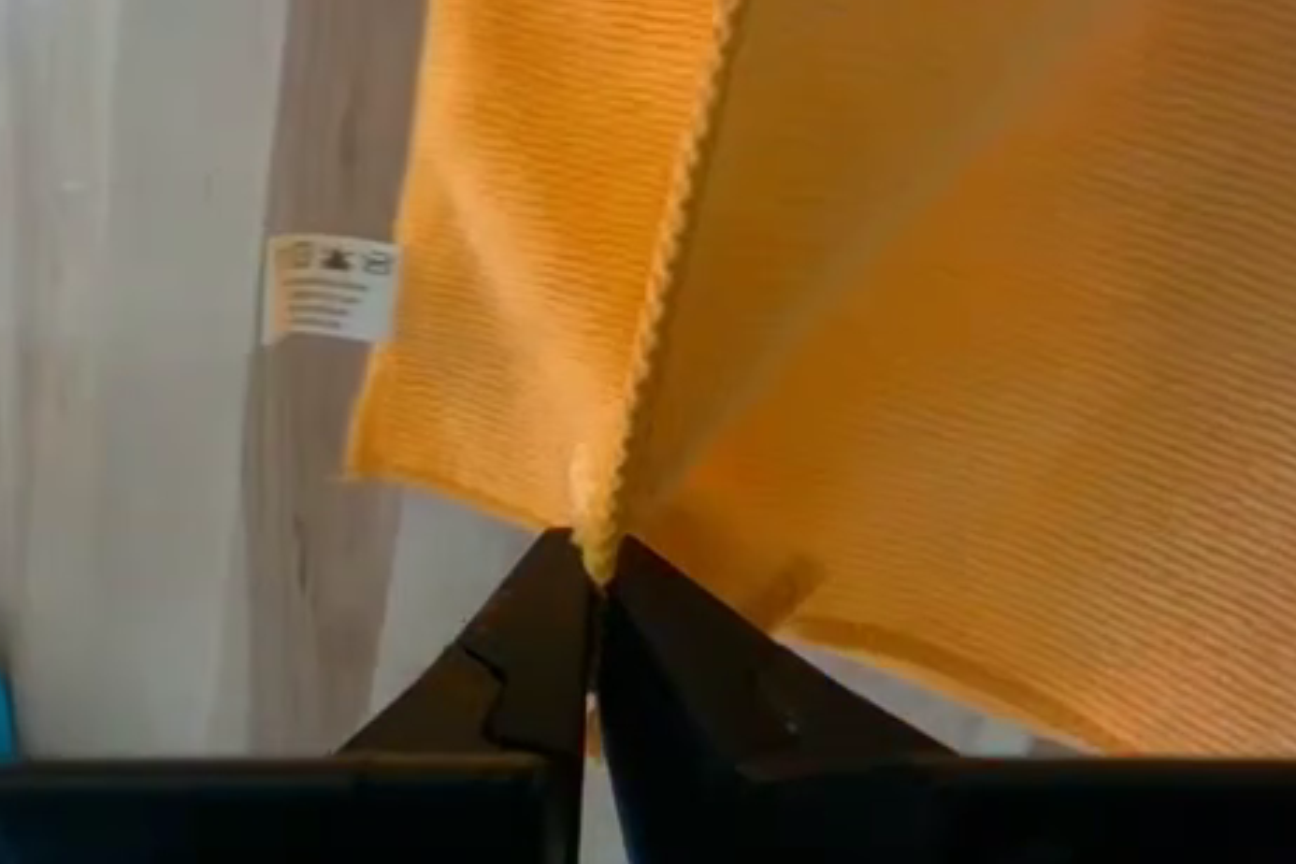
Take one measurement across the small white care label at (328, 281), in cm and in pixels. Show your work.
True span ≈ 2.1 cm
Edges: (326, 335), (330, 236)
Apparent span = √((330 - 326)² + (335 - 236)²) = 99 px
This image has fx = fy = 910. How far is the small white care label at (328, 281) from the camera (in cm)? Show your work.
Distance from the camera = focal length × true span / apparent span = 910 × 2.1 / 99 = 19.3 cm
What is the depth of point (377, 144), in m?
0.183
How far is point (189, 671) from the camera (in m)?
0.236
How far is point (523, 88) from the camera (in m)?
0.165
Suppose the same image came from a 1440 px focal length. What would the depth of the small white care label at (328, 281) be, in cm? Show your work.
Distance from the camera = focal length × true span / apparent span = 1440 × 2.1 / 99 = 30.5 cm
